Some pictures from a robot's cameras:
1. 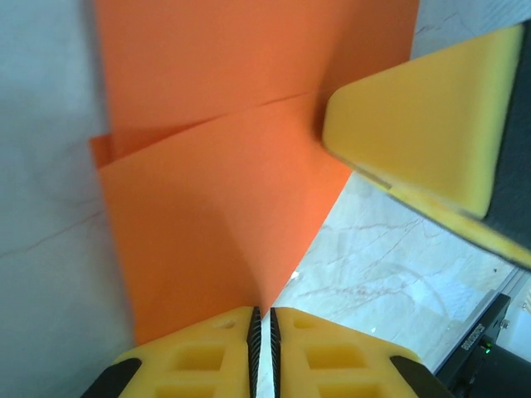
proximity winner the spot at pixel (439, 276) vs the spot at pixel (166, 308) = spot at pixel (166, 308)
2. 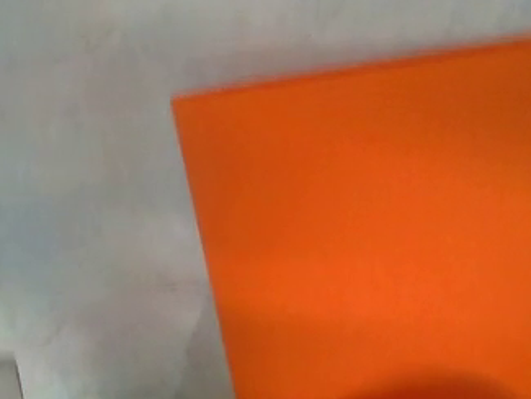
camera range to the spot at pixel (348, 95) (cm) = 15.3
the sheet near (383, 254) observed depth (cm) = 15.7
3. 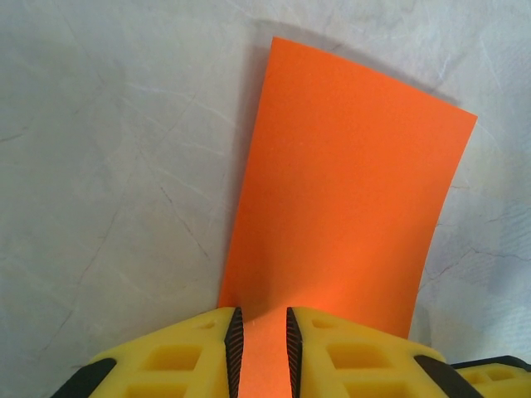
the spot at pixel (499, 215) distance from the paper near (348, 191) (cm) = 12.2
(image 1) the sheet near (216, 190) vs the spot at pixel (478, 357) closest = sheet near (216, 190)
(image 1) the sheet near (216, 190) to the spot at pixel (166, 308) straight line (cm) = 2.8
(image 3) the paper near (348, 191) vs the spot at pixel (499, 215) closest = paper near (348, 191)
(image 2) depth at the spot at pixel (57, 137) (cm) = 22.5
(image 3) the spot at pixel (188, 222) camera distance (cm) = 7.9
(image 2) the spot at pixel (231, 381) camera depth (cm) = 20.1
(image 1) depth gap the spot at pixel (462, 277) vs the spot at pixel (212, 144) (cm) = 17.1
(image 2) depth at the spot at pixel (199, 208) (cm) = 19.1
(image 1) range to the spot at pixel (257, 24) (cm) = 6.5
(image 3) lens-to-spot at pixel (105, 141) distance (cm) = 6.5
